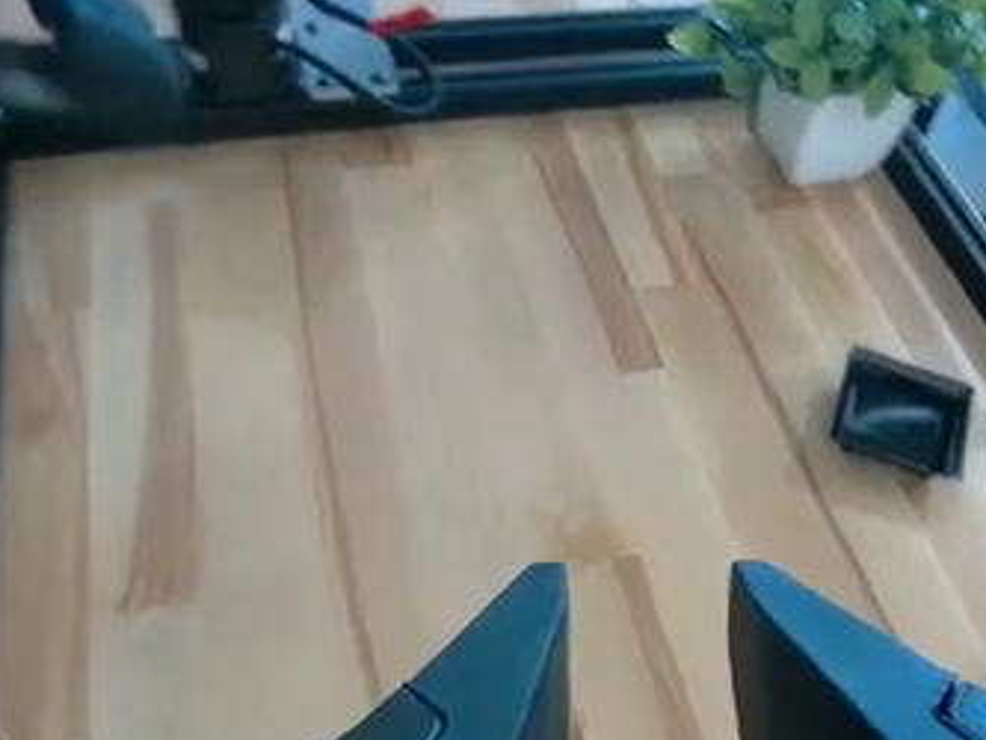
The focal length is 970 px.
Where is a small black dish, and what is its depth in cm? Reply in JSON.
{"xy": [901, 409], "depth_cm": 46.4}
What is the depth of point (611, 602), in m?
0.398
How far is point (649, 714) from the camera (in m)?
0.372
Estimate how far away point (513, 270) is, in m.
0.502
